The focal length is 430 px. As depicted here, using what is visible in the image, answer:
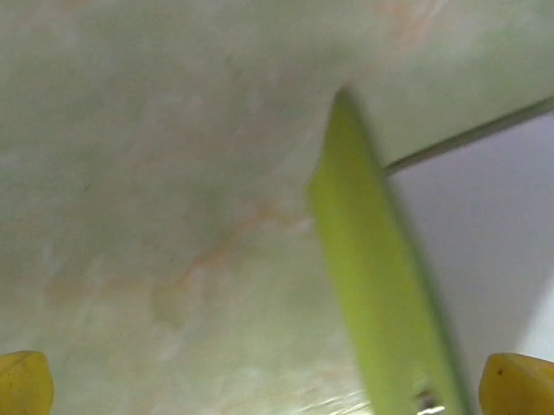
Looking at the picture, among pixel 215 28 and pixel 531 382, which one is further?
pixel 215 28

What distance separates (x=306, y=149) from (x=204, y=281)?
0.07 meters

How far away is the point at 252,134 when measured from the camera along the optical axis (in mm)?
186

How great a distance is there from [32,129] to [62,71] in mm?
26

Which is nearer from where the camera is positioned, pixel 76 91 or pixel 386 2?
pixel 76 91

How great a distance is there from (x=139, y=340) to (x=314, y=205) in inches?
3.58

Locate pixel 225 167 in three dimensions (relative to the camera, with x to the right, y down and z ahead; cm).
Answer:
(-2.2, -1.7, 18.2)

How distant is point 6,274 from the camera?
0.16 m

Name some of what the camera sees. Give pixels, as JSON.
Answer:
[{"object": "card holder", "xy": [376, 302]}]

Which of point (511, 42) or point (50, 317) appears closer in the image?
point (50, 317)

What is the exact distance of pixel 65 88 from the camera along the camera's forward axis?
17.0cm

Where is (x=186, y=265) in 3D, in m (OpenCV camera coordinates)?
(-0.037, 0.024, 0.175)

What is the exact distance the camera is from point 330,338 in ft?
0.61

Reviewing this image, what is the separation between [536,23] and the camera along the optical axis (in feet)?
0.74

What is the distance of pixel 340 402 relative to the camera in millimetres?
185

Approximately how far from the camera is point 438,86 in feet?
0.69

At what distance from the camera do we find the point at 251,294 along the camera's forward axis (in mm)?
180

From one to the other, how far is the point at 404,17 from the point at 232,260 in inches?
5.53
